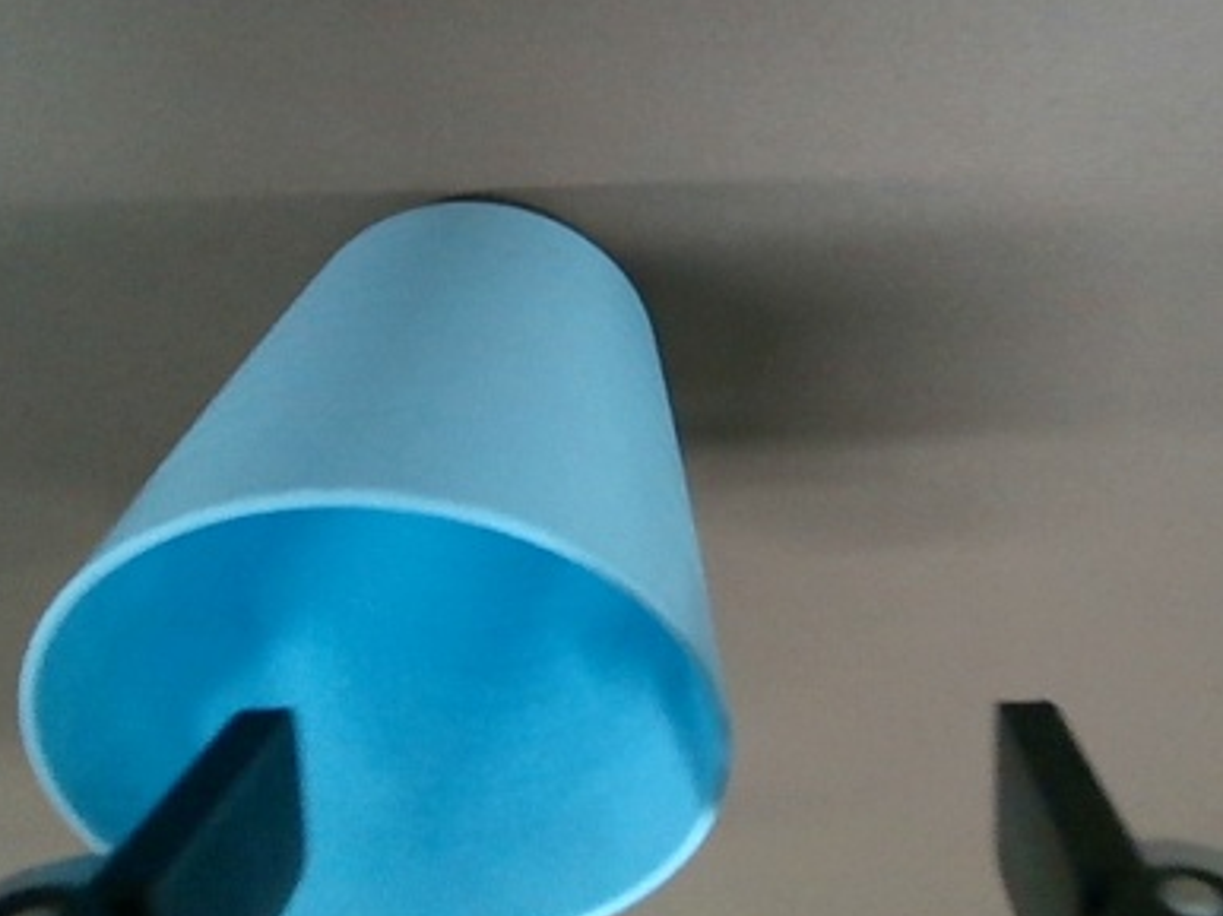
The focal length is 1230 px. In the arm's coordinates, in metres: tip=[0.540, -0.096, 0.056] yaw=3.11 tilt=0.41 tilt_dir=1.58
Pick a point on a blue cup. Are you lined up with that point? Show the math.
Blue cup: at (476, 698)
Going straight down, the gripper lands at: (652, 724)
Error right in the picture ~ -0.027 m
Error up in the picture ~ -0.009 m, ignoring height (the point only appears above the landing spot because of the viewpoint)
Picture right, in the arm's axes = (cos(yaw), sin(yaw)) = (cos(3.11), sin(3.11)) = (-1.000, 0.032)
Picture up, in the arm's axes = (-sin(yaw), cos(yaw)) = (-0.032, -1.000)
Move = error right * picture right + error up * picture up = -0.027 * (-1.000, 0.032) + (-0.009) * (-0.032, -1.000) = (0.027, 0.008) m
Goal = tip + move = (0.540, -0.096) + (0.027, 0.008) = (0.567, -0.088) m
Distance to move = sqrt(0.027**2 + 0.008**2) = 0.028 m
Lined up (within 0.02 m)? 0.028 >= 0.02, so no
